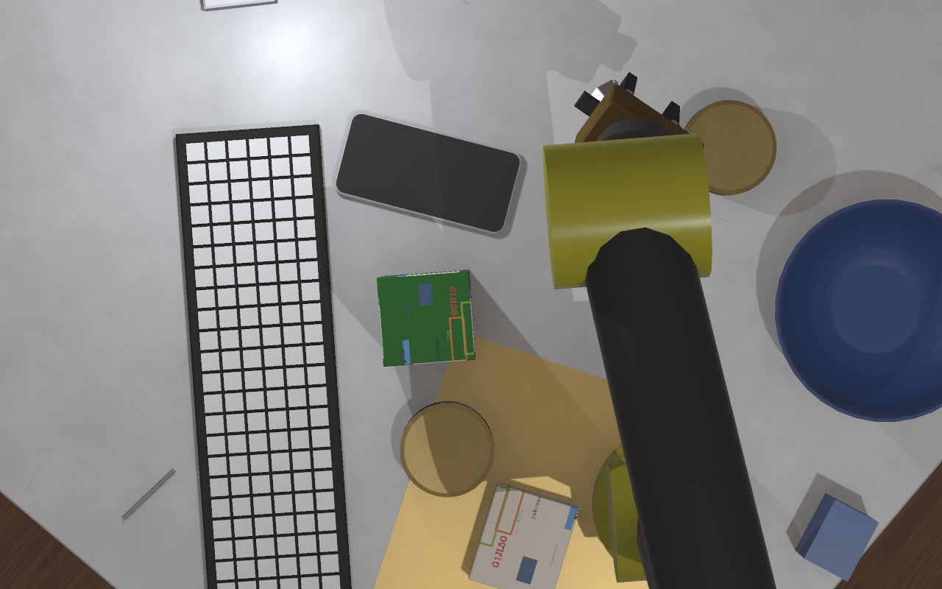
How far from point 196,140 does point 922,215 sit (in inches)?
25.79

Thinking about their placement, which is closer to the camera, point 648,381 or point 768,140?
point 648,381

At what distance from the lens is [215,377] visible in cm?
234.9

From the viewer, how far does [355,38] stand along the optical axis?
236.1 cm

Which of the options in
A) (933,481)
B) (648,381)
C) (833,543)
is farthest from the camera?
(933,481)

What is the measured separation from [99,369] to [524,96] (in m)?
0.459

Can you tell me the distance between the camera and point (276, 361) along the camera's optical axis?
234.8 cm

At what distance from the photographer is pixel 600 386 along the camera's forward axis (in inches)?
93.11

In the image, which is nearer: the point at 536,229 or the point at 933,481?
the point at 536,229

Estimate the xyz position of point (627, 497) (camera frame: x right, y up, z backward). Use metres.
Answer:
(0.133, -0.172, -2.208)

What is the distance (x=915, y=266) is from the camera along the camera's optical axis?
2357 mm

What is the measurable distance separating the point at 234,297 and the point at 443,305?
264 mm

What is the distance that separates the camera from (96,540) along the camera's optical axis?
7.769ft

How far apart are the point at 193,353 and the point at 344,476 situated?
177mm

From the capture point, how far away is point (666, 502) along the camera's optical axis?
1.809 meters

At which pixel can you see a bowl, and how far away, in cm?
[867, 311], 236.0 cm

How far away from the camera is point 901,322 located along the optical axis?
7.744 ft

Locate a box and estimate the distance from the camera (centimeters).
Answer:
[426, 318], 216.5 centimeters

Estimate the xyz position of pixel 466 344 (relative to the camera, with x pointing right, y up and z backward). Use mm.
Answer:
(-3, -41, -2165)
